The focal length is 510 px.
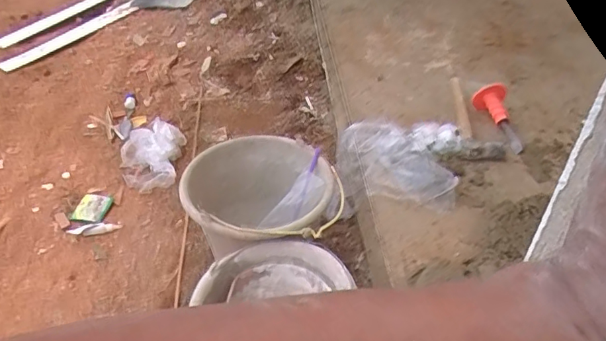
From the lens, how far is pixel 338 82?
1.372m

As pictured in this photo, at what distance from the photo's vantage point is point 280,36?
1849 mm

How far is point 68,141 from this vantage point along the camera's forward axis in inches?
57.39

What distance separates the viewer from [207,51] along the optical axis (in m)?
1.766

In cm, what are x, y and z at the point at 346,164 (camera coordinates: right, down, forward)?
(9.7, -1.2, 112.4)

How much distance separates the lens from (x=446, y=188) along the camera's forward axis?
981mm

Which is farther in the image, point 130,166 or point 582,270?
point 130,166

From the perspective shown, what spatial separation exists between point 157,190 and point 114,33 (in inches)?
38.63

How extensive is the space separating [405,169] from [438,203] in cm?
9.4

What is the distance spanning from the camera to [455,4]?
5.716 feet

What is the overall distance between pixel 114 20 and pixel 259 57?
729 millimetres

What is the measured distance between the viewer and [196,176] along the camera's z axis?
1055mm

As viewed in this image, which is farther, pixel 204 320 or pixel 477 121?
pixel 477 121

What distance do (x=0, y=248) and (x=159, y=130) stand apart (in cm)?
43.3

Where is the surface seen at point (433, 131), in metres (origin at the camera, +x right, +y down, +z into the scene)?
(0.295, -0.089, 1.149)

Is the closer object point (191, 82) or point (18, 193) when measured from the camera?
point (18, 193)

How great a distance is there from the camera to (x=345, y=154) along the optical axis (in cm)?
114.6

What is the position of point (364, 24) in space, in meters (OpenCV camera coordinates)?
(0.194, -0.462, 1.611)

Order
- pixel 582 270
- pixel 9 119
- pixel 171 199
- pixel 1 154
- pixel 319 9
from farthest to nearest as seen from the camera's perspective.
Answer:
pixel 319 9 > pixel 9 119 > pixel 1 154 > pixel 171 199 > pixel 582 270

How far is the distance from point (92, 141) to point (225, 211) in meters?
0.587

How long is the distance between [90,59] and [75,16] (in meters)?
0.406

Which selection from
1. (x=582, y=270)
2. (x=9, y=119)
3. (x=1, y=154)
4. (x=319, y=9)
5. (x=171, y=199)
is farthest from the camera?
(x=319, y=9)

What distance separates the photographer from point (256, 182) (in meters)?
1.101
